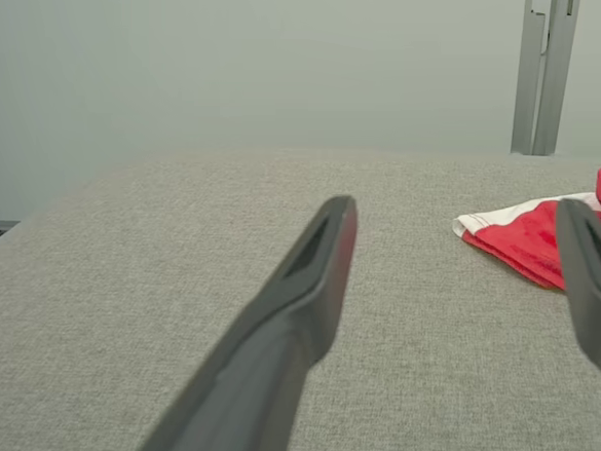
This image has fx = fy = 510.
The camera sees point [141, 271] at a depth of 15in.
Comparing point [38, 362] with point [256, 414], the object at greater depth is point [38, 362].
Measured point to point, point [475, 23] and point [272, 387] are 30in apart.
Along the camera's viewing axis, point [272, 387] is 3in out.
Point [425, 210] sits 15in from the camera.
